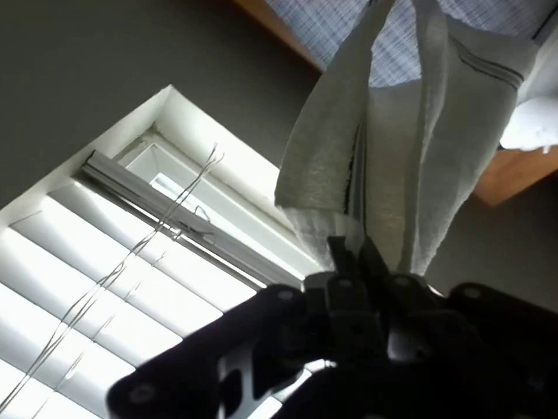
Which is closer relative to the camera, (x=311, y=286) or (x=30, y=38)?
(x=311, y=286)

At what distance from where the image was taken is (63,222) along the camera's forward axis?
1.308 feet

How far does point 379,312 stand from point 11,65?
42.6 centimetres

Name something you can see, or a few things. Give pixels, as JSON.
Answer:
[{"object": "towel", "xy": [394, 156]}]

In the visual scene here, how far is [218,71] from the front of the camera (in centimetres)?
54.6

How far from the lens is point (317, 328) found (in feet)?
0.40

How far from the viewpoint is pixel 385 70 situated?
527mm

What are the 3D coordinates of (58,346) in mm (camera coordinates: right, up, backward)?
(-186, -116, -357)

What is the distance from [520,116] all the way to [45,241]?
0.48 metres

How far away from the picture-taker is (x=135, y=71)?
479mm

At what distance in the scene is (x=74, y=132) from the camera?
39.9 cm

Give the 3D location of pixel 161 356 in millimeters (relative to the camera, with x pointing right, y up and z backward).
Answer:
(-27, -33, -96)

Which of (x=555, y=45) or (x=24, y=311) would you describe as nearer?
(x=24, y=311)

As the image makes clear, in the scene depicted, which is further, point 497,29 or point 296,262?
point 296,262

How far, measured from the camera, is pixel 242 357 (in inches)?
3.90

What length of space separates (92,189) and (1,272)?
4.42 inches

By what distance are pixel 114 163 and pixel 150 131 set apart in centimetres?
12.2

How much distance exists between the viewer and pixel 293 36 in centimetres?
53.7
